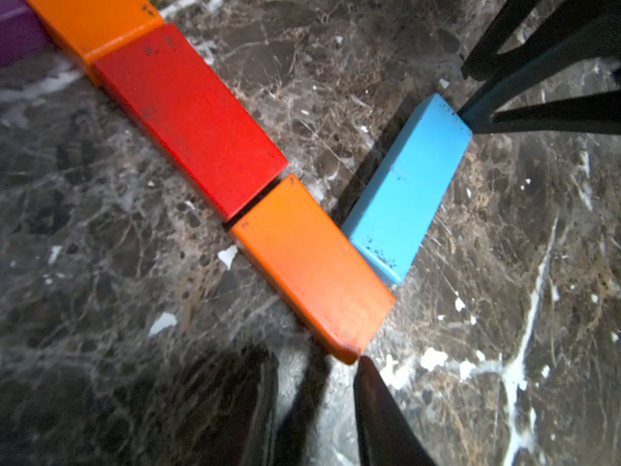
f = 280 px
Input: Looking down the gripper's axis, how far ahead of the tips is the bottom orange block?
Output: Roughly 15 mm.
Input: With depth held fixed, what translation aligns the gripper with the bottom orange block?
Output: Left by 1 mm, up by 30 mm.
